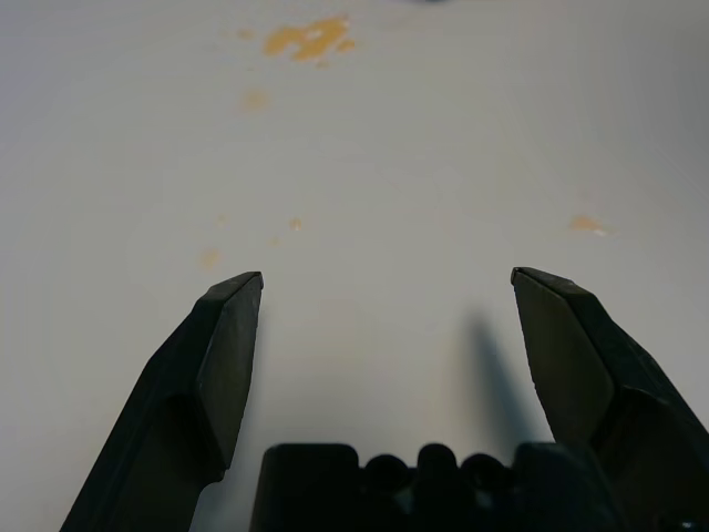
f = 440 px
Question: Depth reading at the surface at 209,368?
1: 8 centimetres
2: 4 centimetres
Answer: 1

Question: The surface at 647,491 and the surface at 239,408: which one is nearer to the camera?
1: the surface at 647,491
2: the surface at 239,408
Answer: 1

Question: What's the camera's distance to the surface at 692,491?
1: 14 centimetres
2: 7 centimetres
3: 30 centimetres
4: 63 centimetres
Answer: 2

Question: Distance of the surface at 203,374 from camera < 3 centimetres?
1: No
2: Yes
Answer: 1

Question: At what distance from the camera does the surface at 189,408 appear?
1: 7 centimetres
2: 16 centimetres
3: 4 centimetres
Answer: 1

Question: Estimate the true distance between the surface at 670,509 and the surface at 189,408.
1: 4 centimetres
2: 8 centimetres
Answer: 2

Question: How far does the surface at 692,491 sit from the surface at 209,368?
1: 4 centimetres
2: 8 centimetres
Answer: 2

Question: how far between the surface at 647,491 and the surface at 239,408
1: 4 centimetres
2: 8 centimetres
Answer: 2

